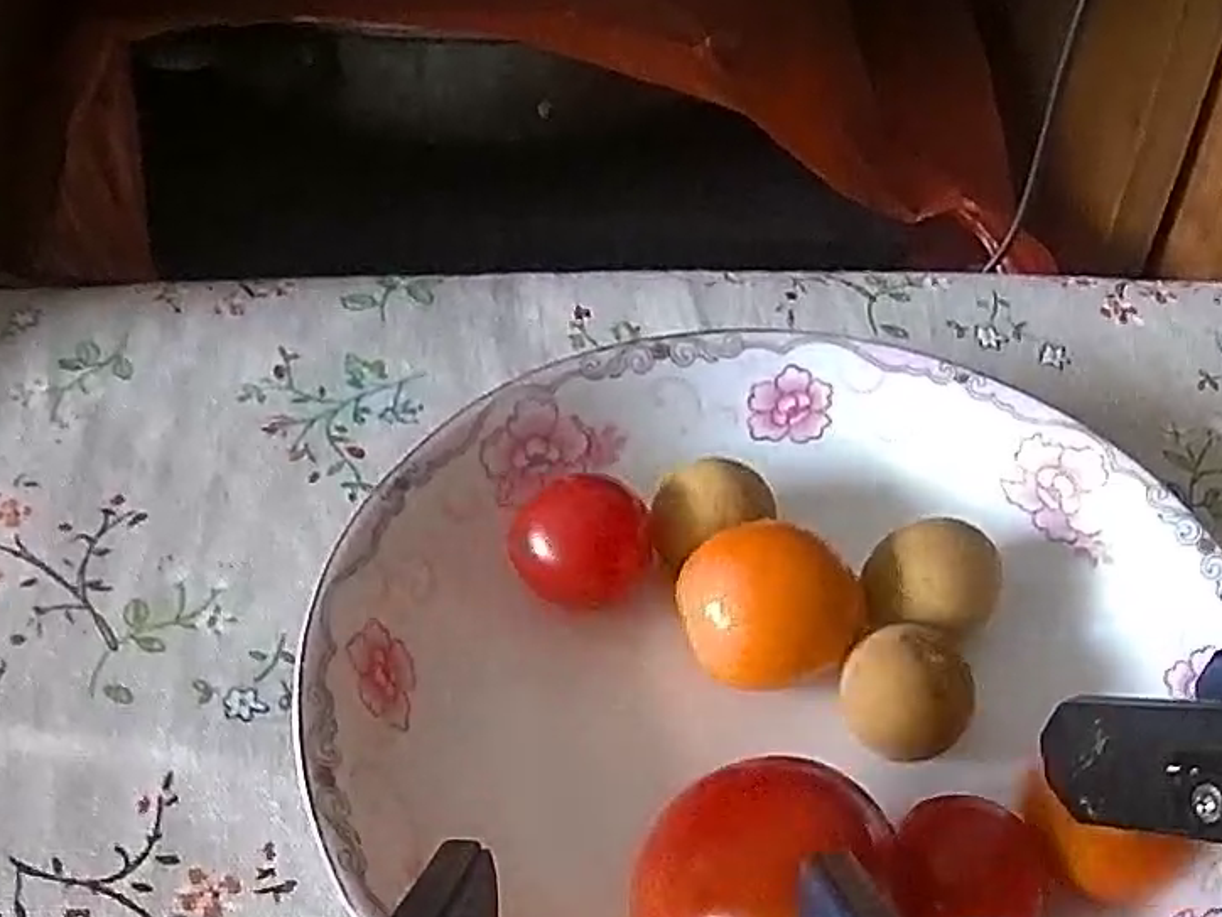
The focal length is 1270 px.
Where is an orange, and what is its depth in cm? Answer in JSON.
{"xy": [767, 600], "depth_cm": 23.3}
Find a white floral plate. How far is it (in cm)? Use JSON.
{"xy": [449, 708], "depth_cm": 23.5}
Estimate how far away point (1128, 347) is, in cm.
34.3
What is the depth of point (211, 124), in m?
0.372
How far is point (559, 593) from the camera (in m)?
0.250
